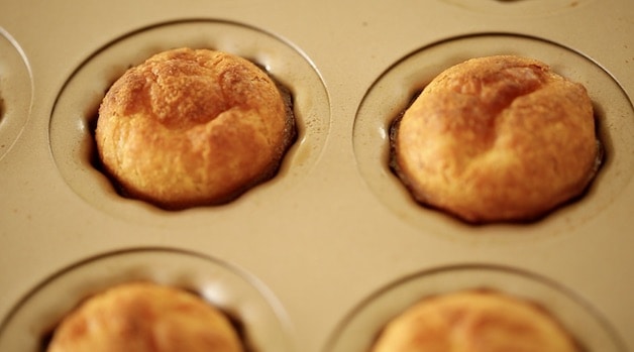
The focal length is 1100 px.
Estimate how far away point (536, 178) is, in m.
0.27
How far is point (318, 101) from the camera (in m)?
0.29
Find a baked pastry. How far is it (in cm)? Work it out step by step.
Location: (497, 140)
Edges: (392, 150), (594, 132)
Apparent size = √((594 − 392)² + (150 − 132)²) = 203 px
Real size ≈ 5.0 cm
Depth = focal length × real size ÷ apparent size = 1100 × 5.0 ÷ 203 = 27.1 cm
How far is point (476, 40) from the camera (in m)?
0.30
